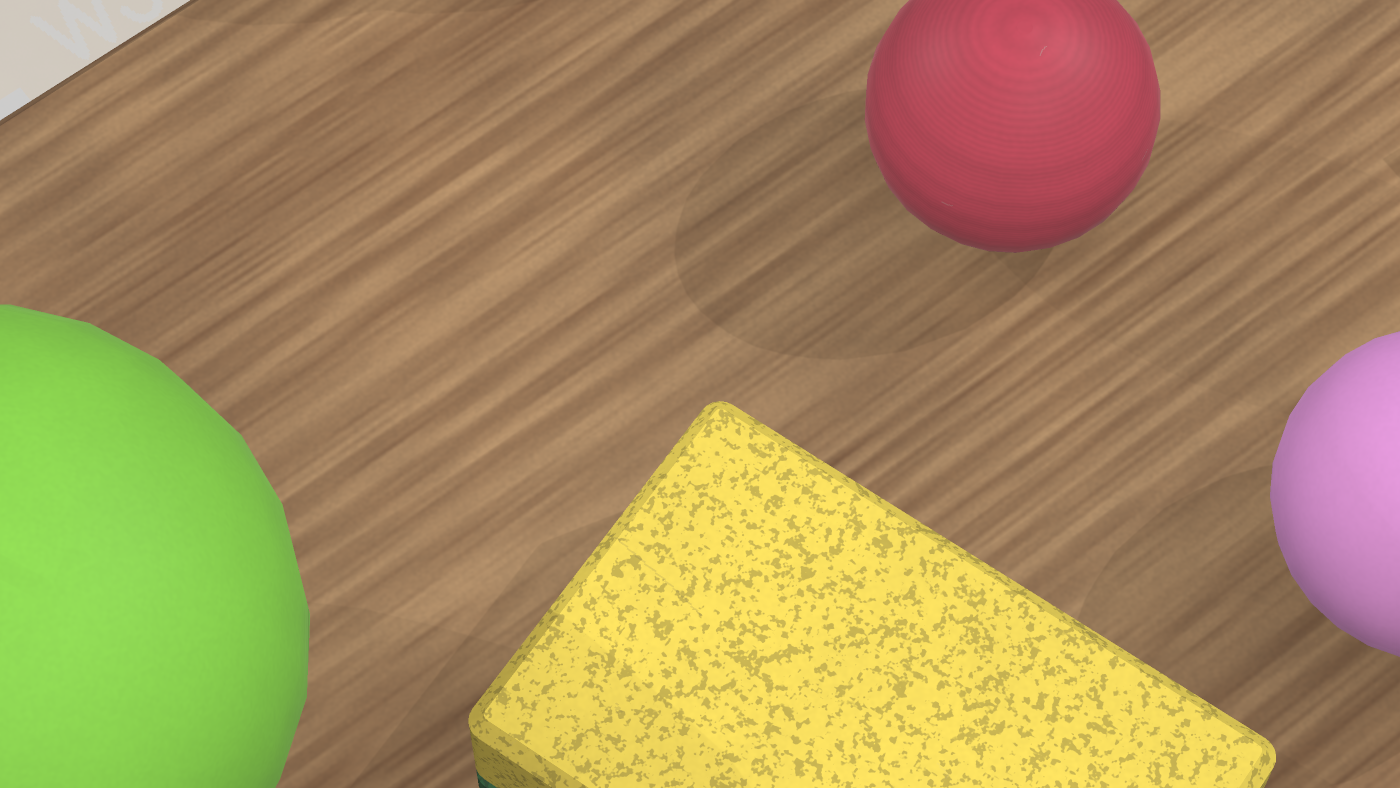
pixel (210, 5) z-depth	50 centimetres
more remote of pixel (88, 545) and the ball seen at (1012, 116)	the ball seen at (1012, 116)
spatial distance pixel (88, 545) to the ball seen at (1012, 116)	14 centimetres
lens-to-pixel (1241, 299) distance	48 centimetres
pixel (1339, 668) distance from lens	46 centimetres
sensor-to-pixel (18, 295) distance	48 centimetres
